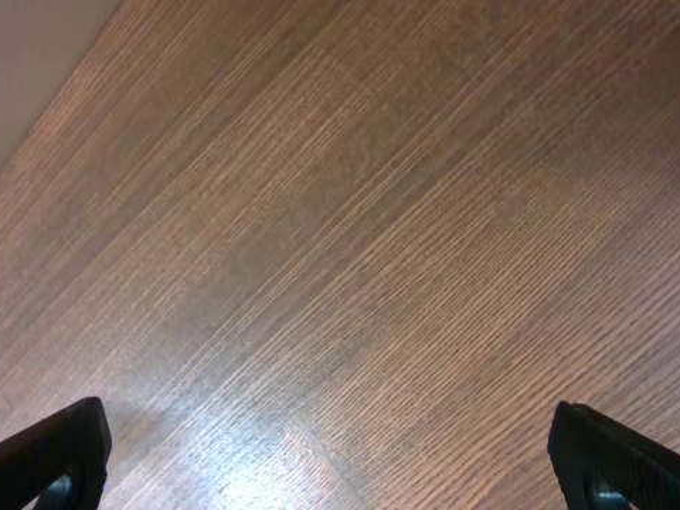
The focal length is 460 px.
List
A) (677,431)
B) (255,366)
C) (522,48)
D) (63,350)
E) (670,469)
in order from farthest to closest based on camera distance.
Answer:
1. (63,350)
2. (255,366)
3. (522,48)
4. (677,431)
5. (670,469)

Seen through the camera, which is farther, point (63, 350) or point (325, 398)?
point (63, 350)

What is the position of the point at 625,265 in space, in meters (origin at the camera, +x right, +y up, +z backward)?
(0.145, -0.005, -0.231)

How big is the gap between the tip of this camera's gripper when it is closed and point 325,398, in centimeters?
18.2

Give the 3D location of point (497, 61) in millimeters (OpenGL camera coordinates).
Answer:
(87, 107, -252)

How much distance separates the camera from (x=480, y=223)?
25.1 centimetres

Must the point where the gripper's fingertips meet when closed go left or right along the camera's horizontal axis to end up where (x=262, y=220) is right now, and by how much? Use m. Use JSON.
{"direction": "left", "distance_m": 0.048}

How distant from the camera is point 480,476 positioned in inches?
9.65

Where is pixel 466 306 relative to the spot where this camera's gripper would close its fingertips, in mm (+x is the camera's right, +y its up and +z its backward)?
(69, 6, -156)

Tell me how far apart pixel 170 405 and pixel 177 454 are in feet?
0.101

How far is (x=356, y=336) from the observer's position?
26.7 centimetres

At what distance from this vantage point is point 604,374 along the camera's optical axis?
232 mm

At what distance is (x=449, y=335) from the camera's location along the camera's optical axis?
0.829 feet

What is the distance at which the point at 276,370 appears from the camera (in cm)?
27.9

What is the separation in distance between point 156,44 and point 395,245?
21.5 cm

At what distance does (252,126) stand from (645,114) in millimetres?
219

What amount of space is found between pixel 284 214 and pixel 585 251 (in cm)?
16.9

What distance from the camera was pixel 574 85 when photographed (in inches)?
9.50

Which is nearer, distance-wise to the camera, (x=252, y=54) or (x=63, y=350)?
(x=252, y=54)

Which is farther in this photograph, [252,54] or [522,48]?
[252,54]

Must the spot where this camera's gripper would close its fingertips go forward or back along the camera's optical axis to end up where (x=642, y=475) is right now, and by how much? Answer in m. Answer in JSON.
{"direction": "back", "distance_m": 0.026}

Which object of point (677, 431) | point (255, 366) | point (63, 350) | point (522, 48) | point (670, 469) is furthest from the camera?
point (63, 350)

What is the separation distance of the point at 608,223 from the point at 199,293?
24.0cm

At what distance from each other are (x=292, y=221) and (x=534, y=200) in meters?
0.138

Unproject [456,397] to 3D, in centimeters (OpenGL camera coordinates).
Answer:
(6.4, -7.8, -25.0)

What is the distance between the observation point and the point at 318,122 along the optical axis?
278 millimetres

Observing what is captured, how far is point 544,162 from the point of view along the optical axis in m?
0.244
